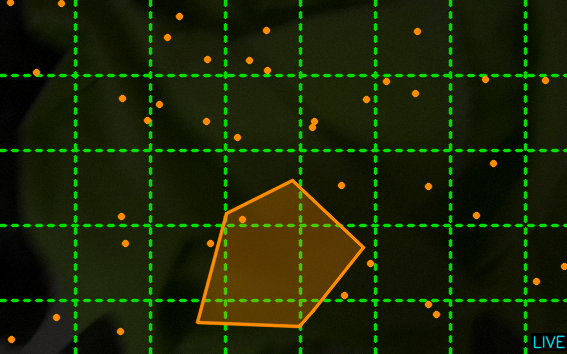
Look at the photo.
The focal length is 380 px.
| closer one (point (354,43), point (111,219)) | Point (354,43). |
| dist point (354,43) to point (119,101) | 3.1 in. |
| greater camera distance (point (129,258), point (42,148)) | Point (42,148). |
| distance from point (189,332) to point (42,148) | 3.9 in. |
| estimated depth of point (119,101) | 5.0 in. |
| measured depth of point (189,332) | 5.4 in. |
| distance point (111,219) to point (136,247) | 0.7 in. |
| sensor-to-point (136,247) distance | 5.3 in. |
